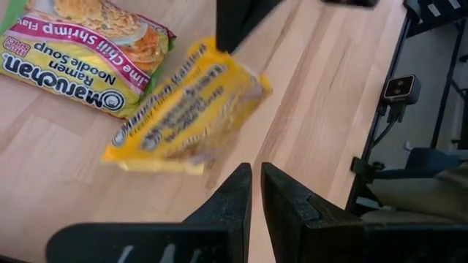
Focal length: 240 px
Which way and how far, horizontally and vertically, to line the fingers up with the green-edged lime chili shrimp packet at (79, 53)?
Answer: Left: 15.0 centimeters, then up: 5.1 centimeters.
What forward distance along the approach axis separates the fingertips from the green-edged lime chili shrimp packet at (79, 53)?
Answer: 12.3 centimeters.
